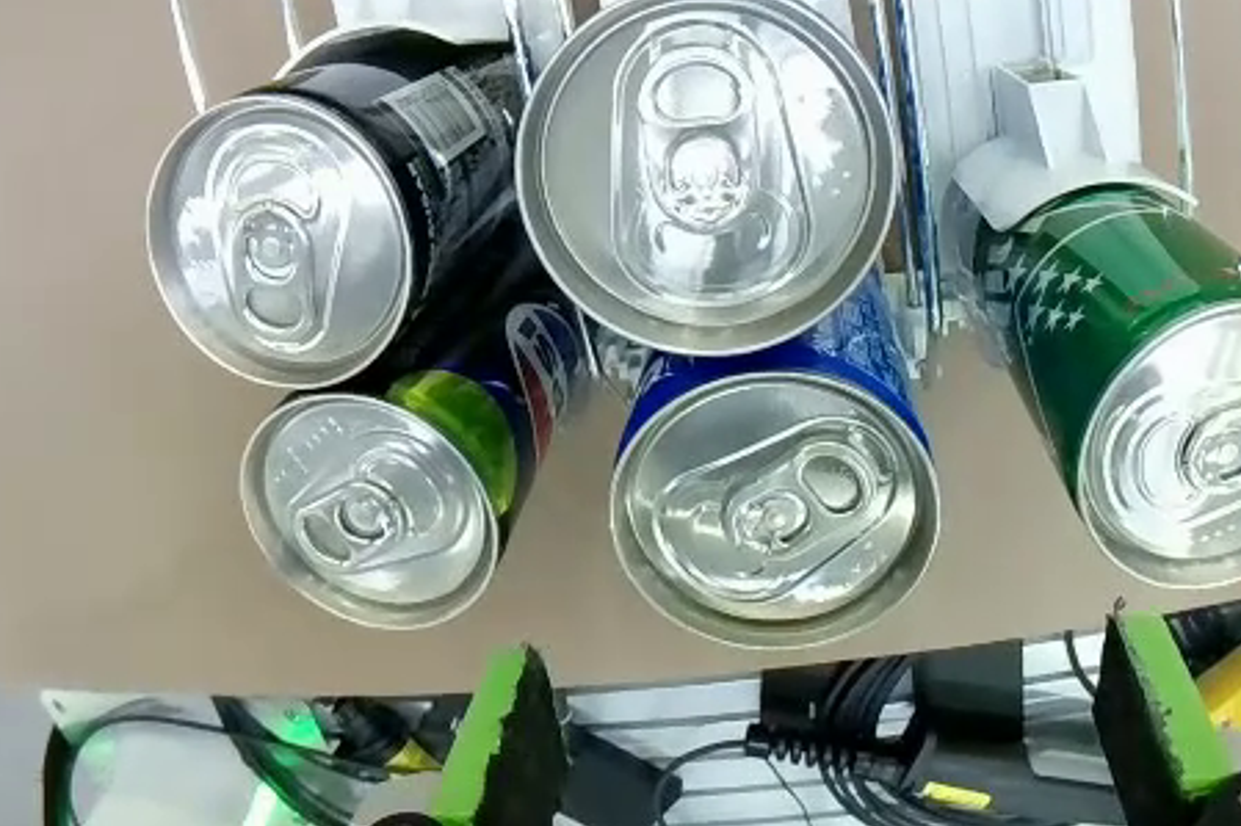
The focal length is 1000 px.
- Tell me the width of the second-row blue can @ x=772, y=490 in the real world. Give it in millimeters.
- 50 mm or so.
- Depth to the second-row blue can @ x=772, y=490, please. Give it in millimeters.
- It's 152 mm away.
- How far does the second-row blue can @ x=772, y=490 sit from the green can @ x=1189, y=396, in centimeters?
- It's about 6.6 cm.
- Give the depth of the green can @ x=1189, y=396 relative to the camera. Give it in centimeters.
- Roughly 14.4 cm.
